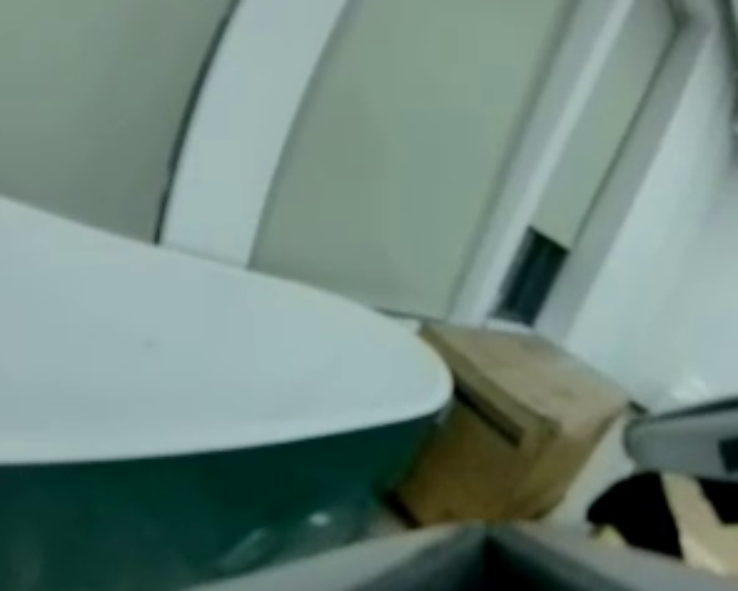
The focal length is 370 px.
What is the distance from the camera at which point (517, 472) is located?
675 mm

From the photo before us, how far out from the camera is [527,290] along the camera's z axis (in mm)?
2042

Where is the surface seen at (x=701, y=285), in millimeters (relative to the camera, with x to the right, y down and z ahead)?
(2548, -152, 2196)

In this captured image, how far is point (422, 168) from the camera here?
1191 mm

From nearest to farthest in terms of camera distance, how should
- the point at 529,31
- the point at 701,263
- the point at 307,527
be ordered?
1. the point at 307,527
2. the point at 529,31
3. the point at 701,263

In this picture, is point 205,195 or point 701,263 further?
point 701,263

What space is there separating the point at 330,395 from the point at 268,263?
40.6 centimetres

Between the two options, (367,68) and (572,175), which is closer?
(367,68)

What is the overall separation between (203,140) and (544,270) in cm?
178.1

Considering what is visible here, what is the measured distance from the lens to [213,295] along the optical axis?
88.6 cm

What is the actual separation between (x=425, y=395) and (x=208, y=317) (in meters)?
0.532

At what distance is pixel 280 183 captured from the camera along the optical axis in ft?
3.333

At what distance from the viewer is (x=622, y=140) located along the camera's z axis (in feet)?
5.373

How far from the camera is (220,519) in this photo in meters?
0.426

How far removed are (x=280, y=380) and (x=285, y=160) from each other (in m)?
0.558

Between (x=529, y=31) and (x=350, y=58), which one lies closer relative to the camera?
(x=350, y=58)

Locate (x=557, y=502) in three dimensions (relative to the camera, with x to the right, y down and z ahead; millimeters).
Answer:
(639, 745, 1097)

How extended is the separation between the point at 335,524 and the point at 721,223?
332.4 cm

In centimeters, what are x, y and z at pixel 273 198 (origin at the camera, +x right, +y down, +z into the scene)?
(-25.6, -25.5, 102.1)

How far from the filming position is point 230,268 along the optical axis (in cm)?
91.0

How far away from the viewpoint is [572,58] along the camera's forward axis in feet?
3.748

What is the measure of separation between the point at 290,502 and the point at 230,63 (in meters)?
0.840

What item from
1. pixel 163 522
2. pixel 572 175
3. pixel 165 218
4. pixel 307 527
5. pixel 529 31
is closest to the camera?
pixel 163 522
